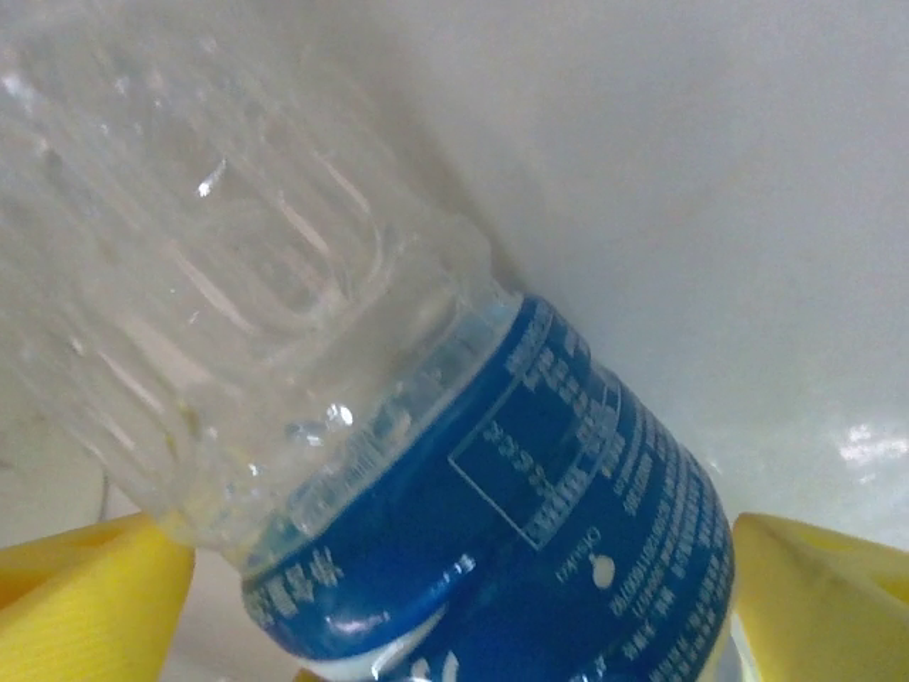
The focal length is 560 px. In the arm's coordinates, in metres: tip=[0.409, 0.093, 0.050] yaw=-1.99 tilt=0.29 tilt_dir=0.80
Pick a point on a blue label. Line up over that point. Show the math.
Blue label: at (547, 519)
Spot straight below the gripper: (498, 443)
Offset right in the picture ≈ 0.016 m
Offset up in the picture ≈ 0.021 m (measured parallel to the ground, though from here the point appears below the landing spot)
Picture right, in the arm's axes = (cos(yaw), sin(yaw)) = (cos(-1.99), sin(-1.99)) = (-0.407, -0.913)
Picture up, in the arm's axes = (-sin(yaw), cos(yaw)) = (0.913, -0.407)
Move = offset right × picture right + offset up × picture up = 0.016 × (-0.407, -0.913) + 0.021 × (0.913, -0.407) = (0.013, -0.023) m
Target = tip + move = (0.409, 0.093) + (0.013, -0.023) = (0.422, 0.070) m
Distance to move = √(0.013² + (-0.023)²) = 0.026 m
Lined up already (within 0.02 m)? 0.026 ≥ 0.02, so no
